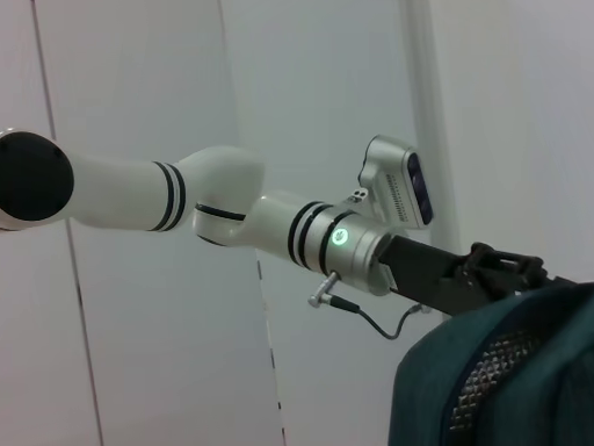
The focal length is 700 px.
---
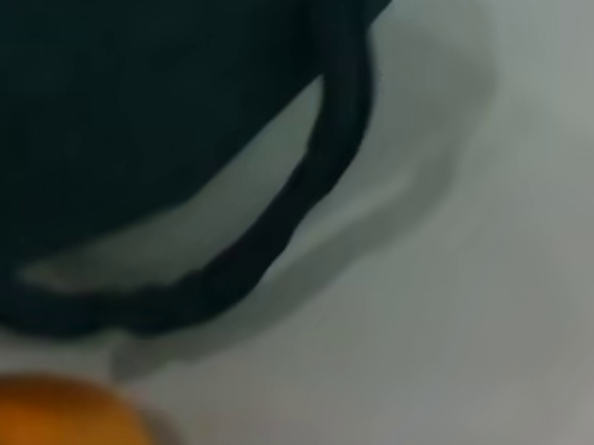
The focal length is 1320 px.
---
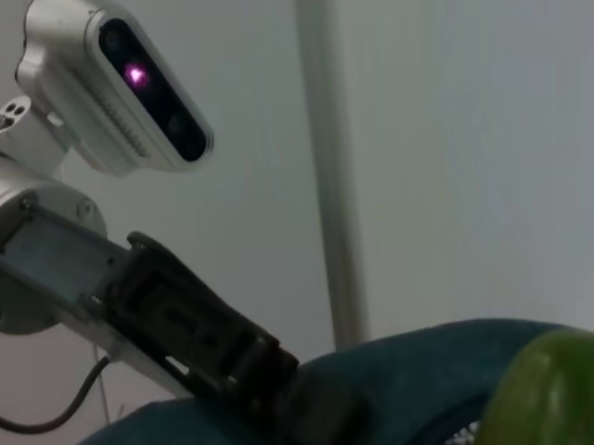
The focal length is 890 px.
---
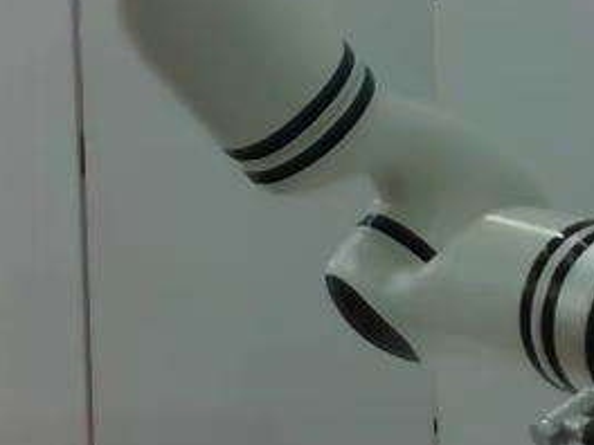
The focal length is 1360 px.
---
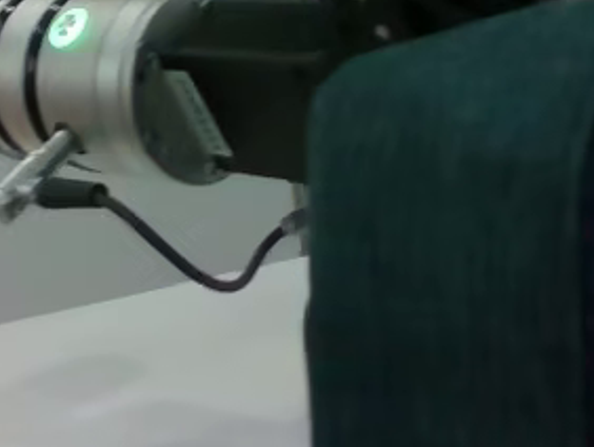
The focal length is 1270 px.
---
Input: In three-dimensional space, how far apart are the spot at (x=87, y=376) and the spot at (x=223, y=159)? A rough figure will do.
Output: Roughly 0.3 meters.
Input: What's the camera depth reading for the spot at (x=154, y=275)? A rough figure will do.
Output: Roughly 1.6 meters.
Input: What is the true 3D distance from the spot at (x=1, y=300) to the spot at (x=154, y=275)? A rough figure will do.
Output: About 0.2 meters apart.
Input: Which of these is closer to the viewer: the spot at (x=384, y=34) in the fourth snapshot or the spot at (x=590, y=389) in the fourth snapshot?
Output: The spot at (x=590, y=389) in the fourth snapshot.
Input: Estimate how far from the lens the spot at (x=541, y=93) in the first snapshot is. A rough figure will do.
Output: Looks like 0.9 meters.
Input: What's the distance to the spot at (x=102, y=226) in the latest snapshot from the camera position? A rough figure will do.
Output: That's 1.5 meters.
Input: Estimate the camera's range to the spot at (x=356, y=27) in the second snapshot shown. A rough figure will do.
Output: The camera is 0.3 meters from the spot at (x=356, y=27) in the second snapshot shown.
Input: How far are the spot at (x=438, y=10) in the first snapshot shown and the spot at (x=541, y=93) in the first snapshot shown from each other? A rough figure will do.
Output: Roughly 0.4 meters in a straight line.
